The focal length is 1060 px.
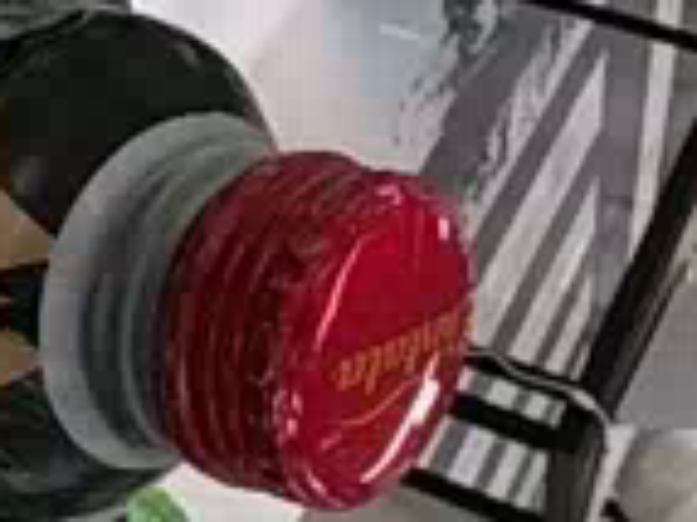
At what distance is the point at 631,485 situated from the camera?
1.735 metres

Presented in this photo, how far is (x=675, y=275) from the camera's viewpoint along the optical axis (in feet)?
5.232

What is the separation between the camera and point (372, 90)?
561 mm

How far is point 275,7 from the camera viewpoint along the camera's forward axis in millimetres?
585

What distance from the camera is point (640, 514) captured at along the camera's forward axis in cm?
172.8
